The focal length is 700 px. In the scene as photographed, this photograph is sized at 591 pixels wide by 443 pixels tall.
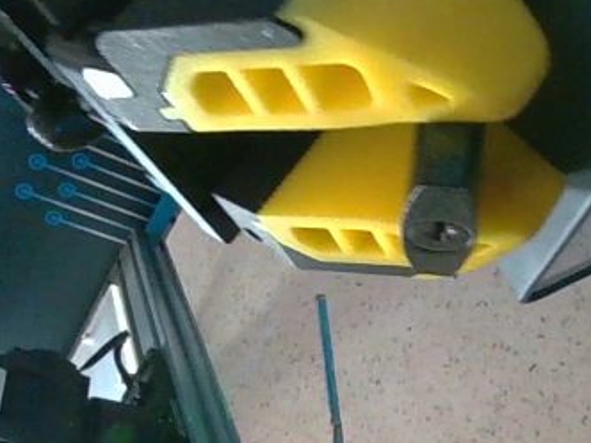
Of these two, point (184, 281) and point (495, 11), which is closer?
point (495, 11)

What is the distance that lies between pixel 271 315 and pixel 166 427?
5.31 inches

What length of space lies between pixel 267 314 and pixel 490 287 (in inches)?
8.30

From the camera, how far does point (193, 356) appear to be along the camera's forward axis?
0.583 meters

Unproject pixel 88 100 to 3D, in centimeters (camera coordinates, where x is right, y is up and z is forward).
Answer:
(-4.2, 2.4, 14.6)

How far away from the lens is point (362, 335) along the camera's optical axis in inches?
16.02

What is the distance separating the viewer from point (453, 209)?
4.54 inches

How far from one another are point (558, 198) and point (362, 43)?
0.176 feet

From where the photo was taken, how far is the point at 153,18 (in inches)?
4.61

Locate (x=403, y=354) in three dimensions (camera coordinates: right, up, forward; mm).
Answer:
(58, -72, 371)

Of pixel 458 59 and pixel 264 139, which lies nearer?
pixel 458 59

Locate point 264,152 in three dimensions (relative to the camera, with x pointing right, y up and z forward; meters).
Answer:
(-0.007, 0.016, 0.162)

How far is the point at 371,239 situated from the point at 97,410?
0.429m

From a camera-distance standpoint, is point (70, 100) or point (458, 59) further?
point (70, 100)

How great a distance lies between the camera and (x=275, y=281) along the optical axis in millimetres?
513

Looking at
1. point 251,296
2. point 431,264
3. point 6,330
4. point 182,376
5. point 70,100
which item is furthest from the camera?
point 6,330

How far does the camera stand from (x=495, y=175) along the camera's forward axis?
128 mm

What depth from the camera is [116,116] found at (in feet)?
0.474

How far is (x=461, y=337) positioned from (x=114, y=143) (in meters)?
0.538

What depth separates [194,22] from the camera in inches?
4.41

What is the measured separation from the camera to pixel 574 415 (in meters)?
0.273

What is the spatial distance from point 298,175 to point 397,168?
2.4 cm

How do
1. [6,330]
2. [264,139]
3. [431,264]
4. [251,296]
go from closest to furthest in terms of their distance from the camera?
[431,264] → [264,139] → [251,296] → [6,330]
